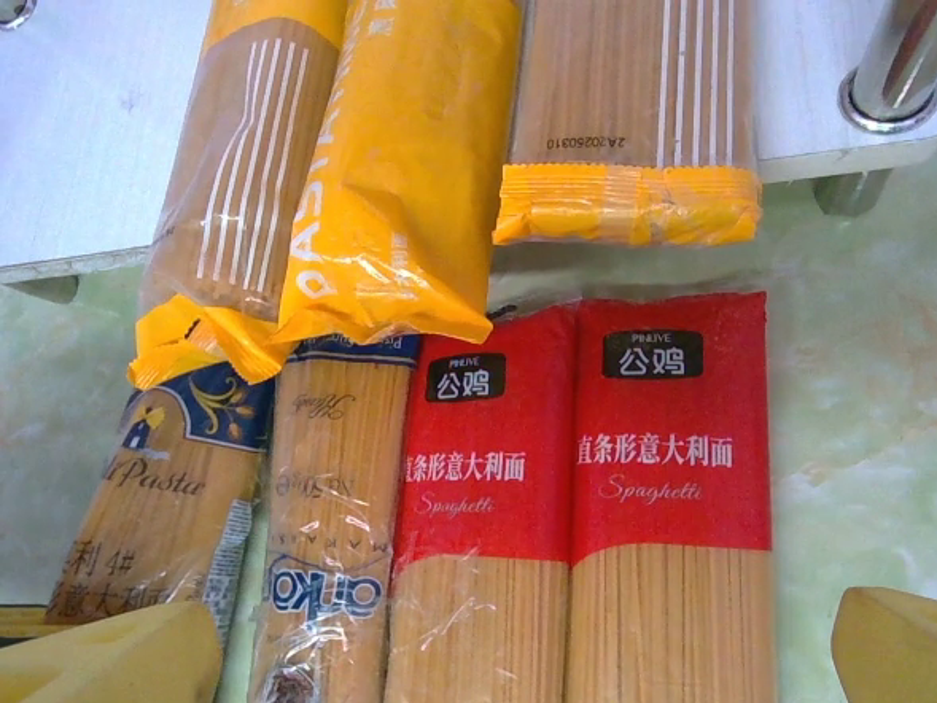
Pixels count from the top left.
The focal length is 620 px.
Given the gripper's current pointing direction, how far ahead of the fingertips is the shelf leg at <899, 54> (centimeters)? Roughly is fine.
Something like 14 cm.
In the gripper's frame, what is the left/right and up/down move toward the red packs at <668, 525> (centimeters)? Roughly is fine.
The gripper should go 6 cm right and 7 cm down.
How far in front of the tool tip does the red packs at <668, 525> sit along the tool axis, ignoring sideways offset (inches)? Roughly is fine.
Around 5 in to go.
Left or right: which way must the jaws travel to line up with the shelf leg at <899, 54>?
Easy: right.
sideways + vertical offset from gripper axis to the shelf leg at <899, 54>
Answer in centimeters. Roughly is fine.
You'd move 11 cm right and 8 cm up.
